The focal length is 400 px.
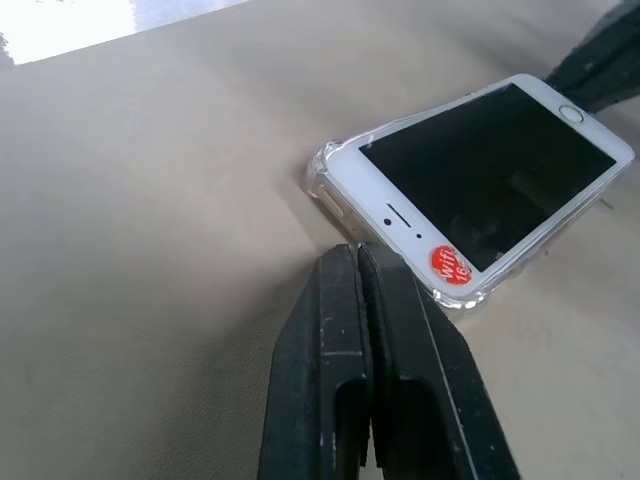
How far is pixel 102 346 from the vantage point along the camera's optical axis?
83 millimetres

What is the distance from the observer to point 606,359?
10.7 centimetres

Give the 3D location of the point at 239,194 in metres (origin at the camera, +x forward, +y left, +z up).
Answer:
(0.110, 0.022, 0.013)

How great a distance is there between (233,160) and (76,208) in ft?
0.141

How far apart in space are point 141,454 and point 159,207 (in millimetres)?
59

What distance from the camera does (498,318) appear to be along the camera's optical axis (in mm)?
108

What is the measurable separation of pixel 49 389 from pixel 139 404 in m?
0.018

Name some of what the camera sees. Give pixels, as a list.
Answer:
- clear plastic phone case (322, 164)

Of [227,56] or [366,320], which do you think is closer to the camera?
[366,320]

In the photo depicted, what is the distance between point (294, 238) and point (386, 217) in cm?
2.5

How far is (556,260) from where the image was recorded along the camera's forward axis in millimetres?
125

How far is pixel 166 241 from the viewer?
100mm

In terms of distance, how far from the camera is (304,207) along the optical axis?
113mm

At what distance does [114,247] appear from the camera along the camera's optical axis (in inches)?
3.76

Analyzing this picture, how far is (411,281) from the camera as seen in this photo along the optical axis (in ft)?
0.266

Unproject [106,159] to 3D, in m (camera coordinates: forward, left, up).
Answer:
(0.109, 0.059, 0.023)

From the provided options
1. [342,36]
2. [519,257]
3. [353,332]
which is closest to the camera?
[353,332]

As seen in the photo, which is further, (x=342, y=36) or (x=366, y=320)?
(x=342, y=36)
